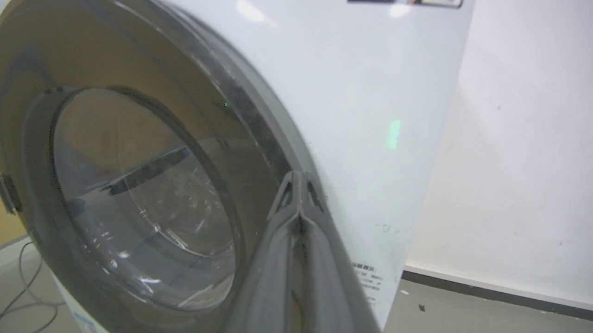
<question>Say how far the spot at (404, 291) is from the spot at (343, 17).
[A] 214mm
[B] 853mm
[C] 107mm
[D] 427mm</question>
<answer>[B]</answer>
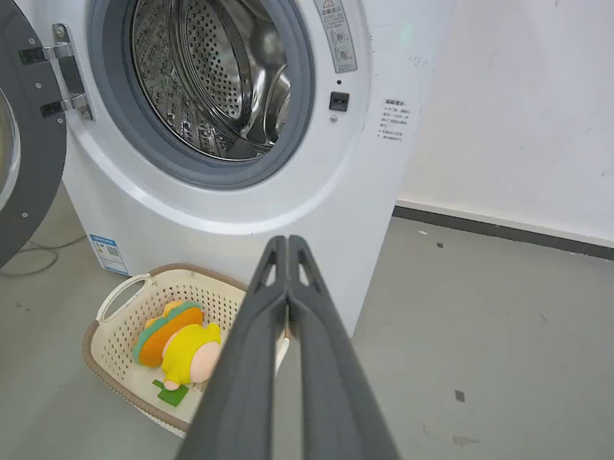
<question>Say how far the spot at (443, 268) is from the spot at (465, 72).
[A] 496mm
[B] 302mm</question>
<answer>[A]</answer>
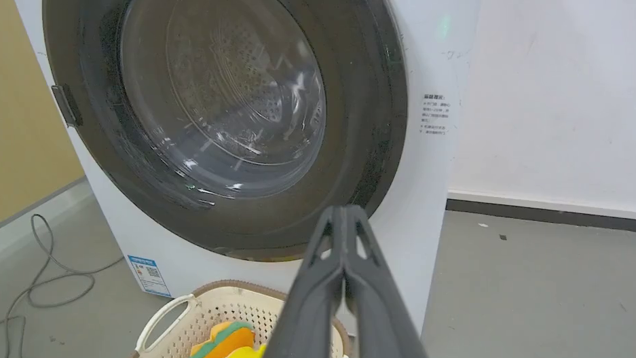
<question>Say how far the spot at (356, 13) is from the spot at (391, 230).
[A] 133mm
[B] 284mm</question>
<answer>[B]</answer>
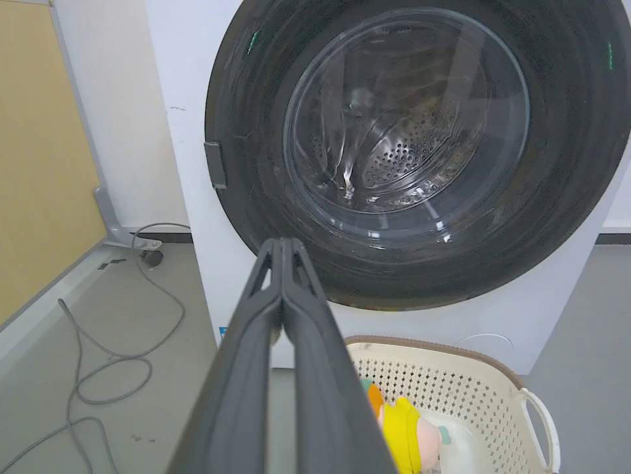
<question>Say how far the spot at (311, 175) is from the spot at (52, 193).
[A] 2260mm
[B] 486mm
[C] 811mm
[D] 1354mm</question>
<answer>[C]</answer>
